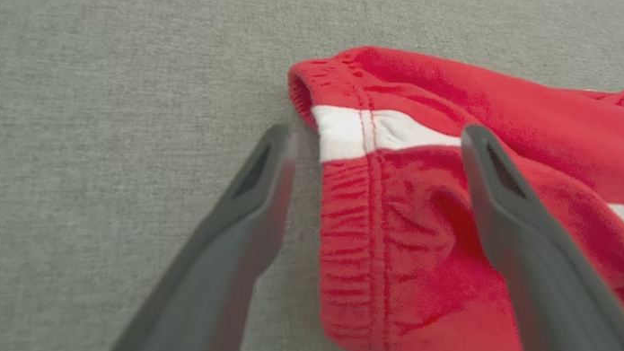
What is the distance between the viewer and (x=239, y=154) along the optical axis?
181 millimetres

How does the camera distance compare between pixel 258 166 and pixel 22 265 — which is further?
pixel 22 265

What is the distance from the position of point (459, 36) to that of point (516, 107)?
96mm

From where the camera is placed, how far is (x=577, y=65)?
24.6 cm

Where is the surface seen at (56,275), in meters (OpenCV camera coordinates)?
(-0.078, 0.030, 0.155)

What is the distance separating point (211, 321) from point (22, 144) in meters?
0.13

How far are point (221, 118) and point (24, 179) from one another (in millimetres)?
67

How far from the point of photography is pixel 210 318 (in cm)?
7.0

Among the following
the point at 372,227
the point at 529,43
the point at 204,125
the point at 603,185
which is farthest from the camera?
the point at 529,43

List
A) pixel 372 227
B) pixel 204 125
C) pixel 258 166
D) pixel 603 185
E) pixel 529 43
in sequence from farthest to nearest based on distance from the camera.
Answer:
1. pixel 529 43
2. pixel 204 125
3. pixel 603 185
4. pixel 372 227
5. pixel 258 166

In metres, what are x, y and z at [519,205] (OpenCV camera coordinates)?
(0.037, 0.006, 0.076)

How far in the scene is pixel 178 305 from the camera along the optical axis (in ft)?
0.23

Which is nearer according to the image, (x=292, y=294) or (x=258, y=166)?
(x=258, y=166)

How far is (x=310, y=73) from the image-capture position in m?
0.16

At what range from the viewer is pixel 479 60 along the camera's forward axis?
229 millimetres

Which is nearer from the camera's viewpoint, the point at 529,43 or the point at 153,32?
the point at 153,32

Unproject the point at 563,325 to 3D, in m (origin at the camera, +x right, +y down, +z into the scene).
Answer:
(0.035, 0.022, 0.060)

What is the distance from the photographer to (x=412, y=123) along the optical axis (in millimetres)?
140

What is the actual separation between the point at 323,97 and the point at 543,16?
0.672 feet

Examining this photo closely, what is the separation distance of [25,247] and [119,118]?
52 mm

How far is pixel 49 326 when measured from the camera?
5.90 inches

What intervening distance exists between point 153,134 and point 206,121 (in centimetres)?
1.9

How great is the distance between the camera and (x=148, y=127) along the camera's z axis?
179 millimetres
